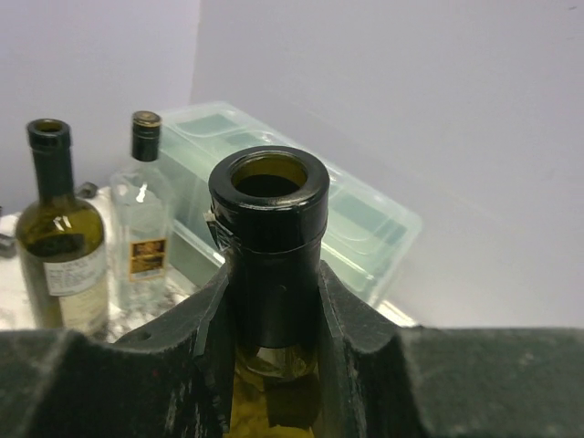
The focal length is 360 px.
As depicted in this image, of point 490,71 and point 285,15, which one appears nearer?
point 490,71

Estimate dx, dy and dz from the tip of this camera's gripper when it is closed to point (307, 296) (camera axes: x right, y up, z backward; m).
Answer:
(0.009, -0.003, 0.043)

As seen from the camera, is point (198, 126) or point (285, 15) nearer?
point (198, 126)

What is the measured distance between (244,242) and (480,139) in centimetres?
49.6

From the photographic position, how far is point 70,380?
0.04m

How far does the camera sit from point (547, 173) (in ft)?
1.50

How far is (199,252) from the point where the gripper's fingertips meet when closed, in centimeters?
38.3

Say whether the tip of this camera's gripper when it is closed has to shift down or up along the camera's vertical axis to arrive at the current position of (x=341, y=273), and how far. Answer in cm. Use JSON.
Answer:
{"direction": "down", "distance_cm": 3.7}

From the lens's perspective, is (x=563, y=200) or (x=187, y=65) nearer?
(x=563, y=200)

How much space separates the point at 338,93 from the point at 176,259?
0.38 metres

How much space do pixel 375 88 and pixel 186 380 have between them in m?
0.56

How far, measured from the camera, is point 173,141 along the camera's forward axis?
47.5 centimetres

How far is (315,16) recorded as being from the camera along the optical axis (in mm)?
561

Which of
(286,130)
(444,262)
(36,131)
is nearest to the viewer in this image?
(36,131)

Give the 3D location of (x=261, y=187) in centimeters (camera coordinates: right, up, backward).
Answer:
(-1.0, 1.0, -10.2)

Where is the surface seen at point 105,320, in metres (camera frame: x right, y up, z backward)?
(-0.226, -0.118, -0.423)

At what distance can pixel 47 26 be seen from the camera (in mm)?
499

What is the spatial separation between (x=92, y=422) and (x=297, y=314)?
2.73 inches

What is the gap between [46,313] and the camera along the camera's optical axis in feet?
1.18

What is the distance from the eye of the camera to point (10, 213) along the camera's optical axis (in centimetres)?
59.2

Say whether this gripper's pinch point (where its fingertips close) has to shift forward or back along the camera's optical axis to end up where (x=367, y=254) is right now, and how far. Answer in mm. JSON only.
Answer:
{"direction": "forward", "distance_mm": 264}

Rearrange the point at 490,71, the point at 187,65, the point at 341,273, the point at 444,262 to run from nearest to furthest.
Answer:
the point at 341,273 < the point at 490,71 < the point at 444,262 < the point at 187,65

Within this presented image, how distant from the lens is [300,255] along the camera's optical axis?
0.305 feet

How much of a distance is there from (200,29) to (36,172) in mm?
537

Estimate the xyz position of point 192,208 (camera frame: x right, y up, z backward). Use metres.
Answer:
(-0.137, 0.018, -0.482)

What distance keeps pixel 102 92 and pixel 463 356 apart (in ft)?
2.35

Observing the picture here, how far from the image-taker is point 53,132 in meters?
0.28
